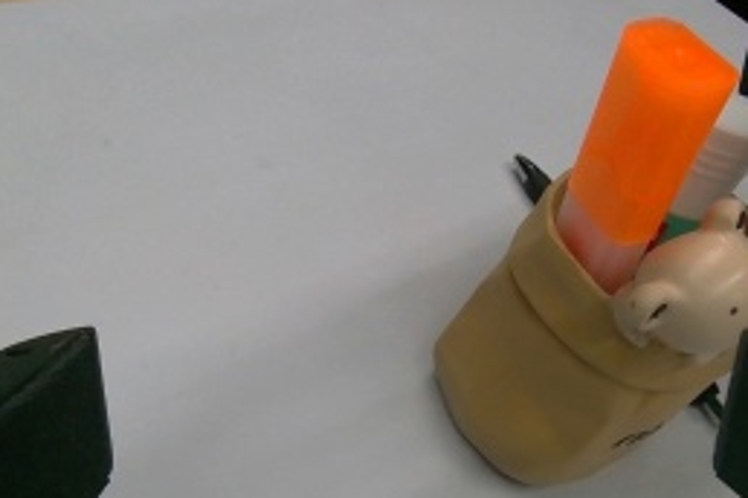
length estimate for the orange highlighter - 0.052 metres
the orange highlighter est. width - 0.022 metres
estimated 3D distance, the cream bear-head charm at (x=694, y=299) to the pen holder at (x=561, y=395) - 0.049 metres
